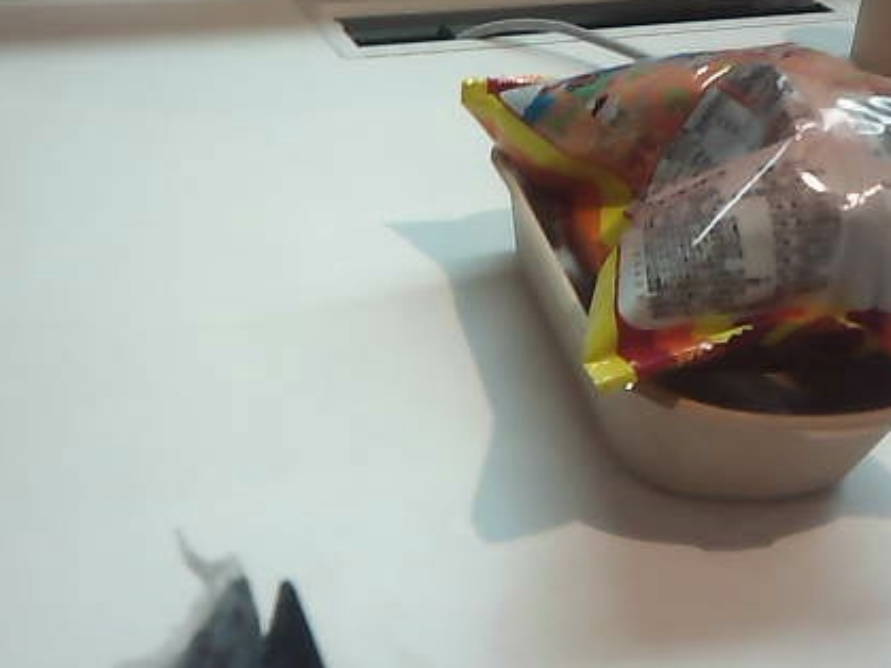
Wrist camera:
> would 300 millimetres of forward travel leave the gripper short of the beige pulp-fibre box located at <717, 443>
Nope.
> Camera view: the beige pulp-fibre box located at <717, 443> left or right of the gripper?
right
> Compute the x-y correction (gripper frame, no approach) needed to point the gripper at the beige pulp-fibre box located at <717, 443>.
Right by 111 millimetres, then down by 105 millimetres.
